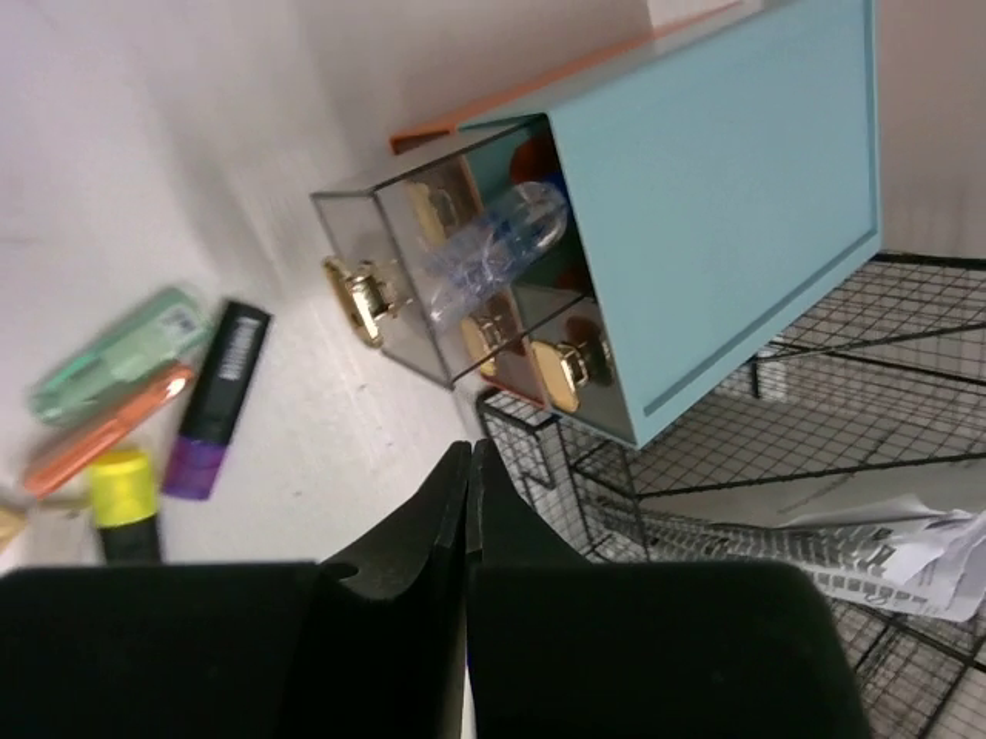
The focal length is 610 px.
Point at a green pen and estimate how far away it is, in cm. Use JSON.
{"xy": [170, 324], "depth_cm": 28.7}
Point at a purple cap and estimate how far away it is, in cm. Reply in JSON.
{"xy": [196, 461], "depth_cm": 30.6}
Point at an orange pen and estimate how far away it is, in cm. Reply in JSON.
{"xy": [67, 461], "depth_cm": 26.9}
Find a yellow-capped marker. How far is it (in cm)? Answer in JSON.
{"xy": [120, 473], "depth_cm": 28.9}
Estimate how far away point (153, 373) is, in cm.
29.0
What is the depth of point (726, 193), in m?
0.290
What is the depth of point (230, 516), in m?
0.338
